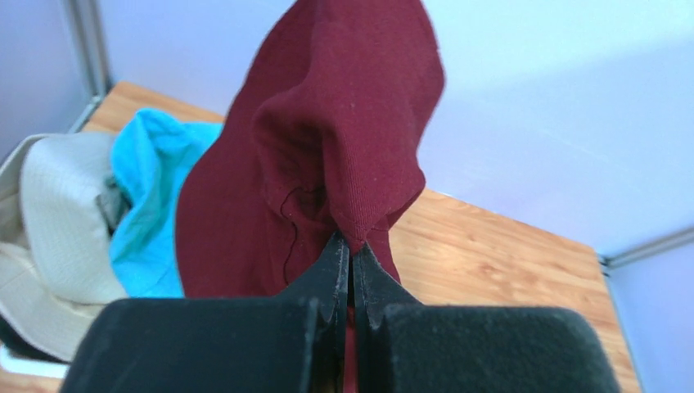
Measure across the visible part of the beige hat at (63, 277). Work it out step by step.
True size ≈ 21.4 cm
Endpoints: (63, 134), (63, 359)
Size in pixels = 359 - 134 = 225 px
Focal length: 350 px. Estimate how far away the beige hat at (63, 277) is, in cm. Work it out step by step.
Depth = focal length × true size / size in pixels = 350 × 21.4 / 225 = 33.3 cm
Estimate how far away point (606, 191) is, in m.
0.708
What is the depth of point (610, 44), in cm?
46.3
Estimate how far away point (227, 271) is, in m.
0.185
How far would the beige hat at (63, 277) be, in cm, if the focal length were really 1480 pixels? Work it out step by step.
Depth = focal length × true size / size in pixels = 1480 × 21.4 / 225 = 140.8 cm
